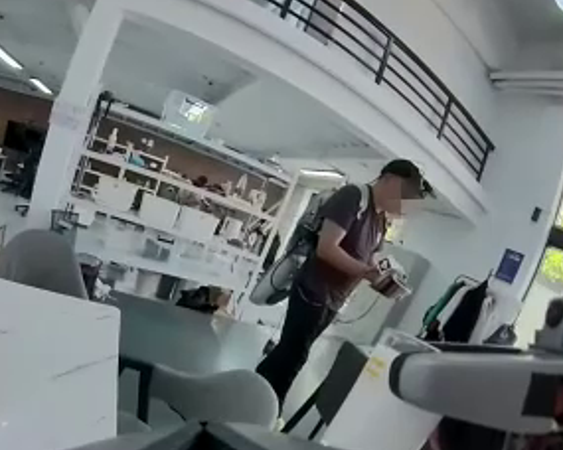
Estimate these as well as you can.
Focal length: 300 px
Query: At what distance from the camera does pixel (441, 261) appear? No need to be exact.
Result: about 4.9 m
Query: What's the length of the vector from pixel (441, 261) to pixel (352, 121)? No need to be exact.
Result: about 3.1 m
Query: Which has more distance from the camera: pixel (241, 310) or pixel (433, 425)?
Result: pixel (241, 310)
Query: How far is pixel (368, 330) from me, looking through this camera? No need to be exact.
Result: about 5.0 m
